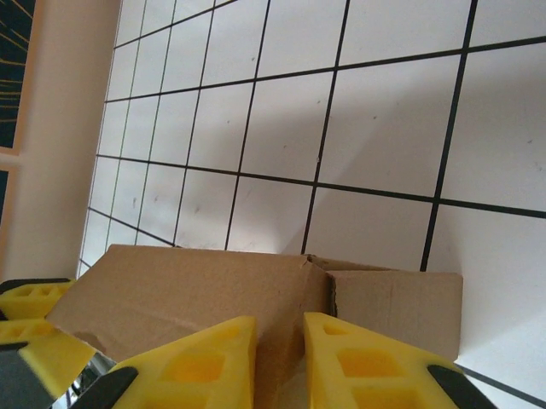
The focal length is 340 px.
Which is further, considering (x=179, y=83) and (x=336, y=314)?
(x=179, y=83)

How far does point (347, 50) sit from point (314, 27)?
0.161ft

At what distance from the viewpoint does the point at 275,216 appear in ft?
1.037

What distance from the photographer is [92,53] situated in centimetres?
67.6

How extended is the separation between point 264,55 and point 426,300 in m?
0.288

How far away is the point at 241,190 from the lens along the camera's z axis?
35.2cm

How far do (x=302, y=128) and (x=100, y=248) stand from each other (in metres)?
0.448

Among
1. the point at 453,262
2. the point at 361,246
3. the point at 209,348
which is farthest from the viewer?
the point at 361,246

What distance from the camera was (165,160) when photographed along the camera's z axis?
46.0cm

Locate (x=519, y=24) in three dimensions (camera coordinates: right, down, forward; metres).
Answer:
(0.148, -0.110, 0.201)

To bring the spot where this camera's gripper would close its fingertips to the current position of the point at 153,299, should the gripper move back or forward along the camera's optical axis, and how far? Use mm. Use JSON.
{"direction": "forward", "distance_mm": 36}

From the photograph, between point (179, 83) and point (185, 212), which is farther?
point (179, 83)

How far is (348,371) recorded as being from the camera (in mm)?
69

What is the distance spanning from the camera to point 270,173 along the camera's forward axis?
326 mm

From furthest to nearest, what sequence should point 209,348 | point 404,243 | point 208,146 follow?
point 208,146, point 404,243, point 209,348

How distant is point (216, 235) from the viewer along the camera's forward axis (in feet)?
1.222

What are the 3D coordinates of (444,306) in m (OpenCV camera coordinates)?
(0.093, 0.053, 0.180)

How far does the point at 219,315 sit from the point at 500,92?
0.696 feet

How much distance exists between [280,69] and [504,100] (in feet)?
0.650

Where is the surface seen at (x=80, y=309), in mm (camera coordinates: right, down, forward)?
(-90, 47, 156)

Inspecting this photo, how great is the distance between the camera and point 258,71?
0.351 meters

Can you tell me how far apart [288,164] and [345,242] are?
9.2 centimetres

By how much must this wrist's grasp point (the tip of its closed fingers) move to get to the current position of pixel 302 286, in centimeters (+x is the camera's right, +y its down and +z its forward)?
(0.6, -1.2, 0.4)

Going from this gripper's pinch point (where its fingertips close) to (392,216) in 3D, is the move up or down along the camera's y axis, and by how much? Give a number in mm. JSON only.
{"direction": "up", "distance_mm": 28}

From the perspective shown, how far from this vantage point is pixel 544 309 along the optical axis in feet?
0.594

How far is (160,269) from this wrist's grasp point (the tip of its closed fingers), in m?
0.068

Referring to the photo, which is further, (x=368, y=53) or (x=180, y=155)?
(x=180, y=155)
